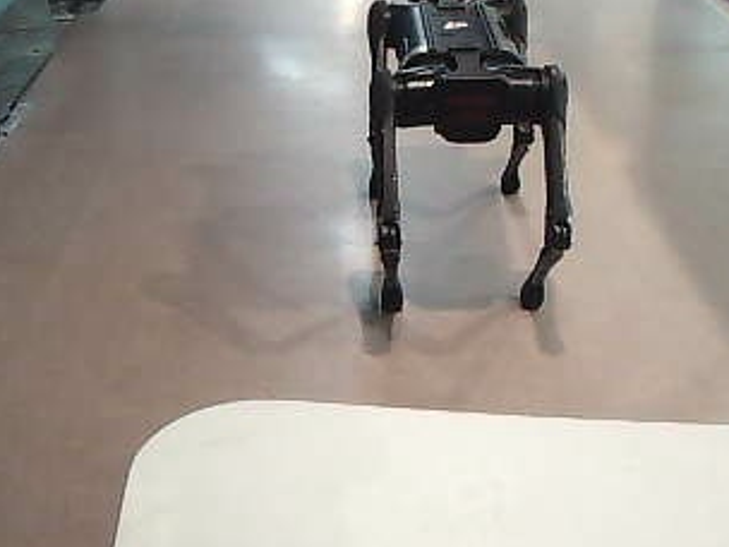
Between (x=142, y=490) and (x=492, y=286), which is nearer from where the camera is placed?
(x=142, y=490)

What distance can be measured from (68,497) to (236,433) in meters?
1.25

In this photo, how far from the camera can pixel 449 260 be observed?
223.8 cm

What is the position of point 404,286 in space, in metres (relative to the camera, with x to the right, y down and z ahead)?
(0.077, 0.026, 2.141)

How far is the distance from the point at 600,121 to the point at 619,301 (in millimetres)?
992

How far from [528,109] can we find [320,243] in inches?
24.58

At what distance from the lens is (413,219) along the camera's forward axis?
2.42 m

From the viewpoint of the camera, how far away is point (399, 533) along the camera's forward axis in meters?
0.37

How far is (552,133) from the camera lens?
1879 millimetres

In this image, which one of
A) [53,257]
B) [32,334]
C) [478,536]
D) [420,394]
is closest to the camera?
[478,536]

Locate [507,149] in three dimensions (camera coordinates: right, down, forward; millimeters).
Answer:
(361, -315, 2796)

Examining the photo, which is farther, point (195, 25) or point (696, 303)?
point (195, 25)

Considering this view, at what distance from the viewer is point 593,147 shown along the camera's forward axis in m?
2.78

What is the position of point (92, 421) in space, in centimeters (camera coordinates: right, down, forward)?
(-44.2, 24.0, 174.7)

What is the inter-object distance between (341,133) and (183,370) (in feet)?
3.92

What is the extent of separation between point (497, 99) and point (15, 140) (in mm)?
1553

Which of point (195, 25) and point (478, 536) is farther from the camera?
point (195, 25)

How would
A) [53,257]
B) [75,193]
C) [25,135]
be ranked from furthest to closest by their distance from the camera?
[25,135] > [75,193] > [53,257]

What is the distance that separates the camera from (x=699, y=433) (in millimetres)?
426

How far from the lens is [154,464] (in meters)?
0.40

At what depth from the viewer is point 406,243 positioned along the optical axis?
2307 mm

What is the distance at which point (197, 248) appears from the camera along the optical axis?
229.2cm

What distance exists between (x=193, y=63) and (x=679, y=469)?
3.22m
